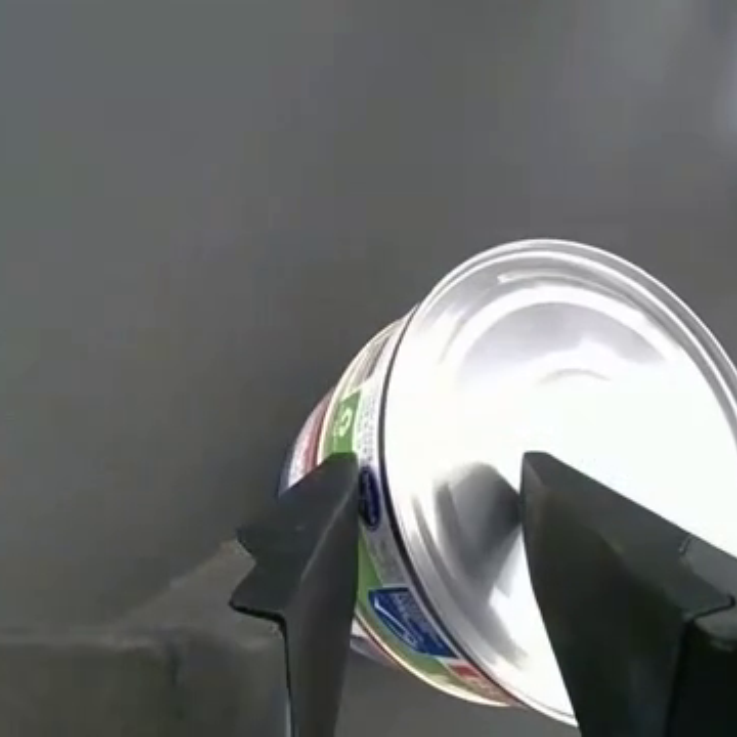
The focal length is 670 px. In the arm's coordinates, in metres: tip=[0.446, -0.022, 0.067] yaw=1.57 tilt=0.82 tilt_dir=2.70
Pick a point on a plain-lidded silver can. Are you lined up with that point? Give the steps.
Plain-lidded silver can: at (551, 357)
Where the gripper would land if lowered vertically: (433, 490)
Gap right in the image: about 0.022 m
Gap up in the image: about 0.026 m
Image right, in the arm's axes = (cos(yaw), sin(yaw)) = (cos(1.57), sin(1.57)) = (0.001, 1.000)
Image up, in the arm's axes = (-sin(yaw), cos(yaw)) = (-1.000, 0.001)
Move = gap right * image right + gap up * image up = 0.022 * (0.001, 1.000) + 0.026 * (-1.000, 0.001) = (-0.026, 0.022) m
Target = tip + move = (0.446, -0.022) + (-0.026, 0.022) = (0.420, 0.000) m
Length of the move = sqrt((-0.026)^2 + 0.022^2) = 0.034 m
Lined up (within 0.02 m)? 0.034 >= 0.02, so no
